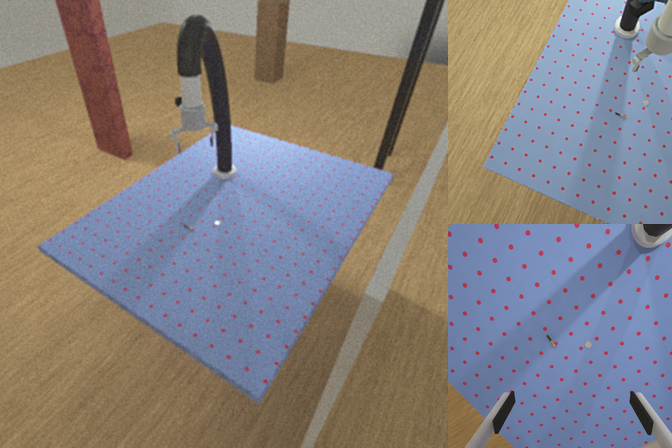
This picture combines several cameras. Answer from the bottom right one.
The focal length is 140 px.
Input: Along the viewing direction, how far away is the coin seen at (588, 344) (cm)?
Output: approx. 37.3 centimetres
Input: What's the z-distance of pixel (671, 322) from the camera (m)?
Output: approx. 0.343 metres
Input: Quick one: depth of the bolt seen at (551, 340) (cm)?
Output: approx. 37.3 centimetres
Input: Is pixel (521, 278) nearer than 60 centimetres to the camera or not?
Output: yes
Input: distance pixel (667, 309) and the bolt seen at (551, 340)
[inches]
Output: approx. 12.1 inches
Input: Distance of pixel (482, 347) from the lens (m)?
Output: approx. 0.401 metres
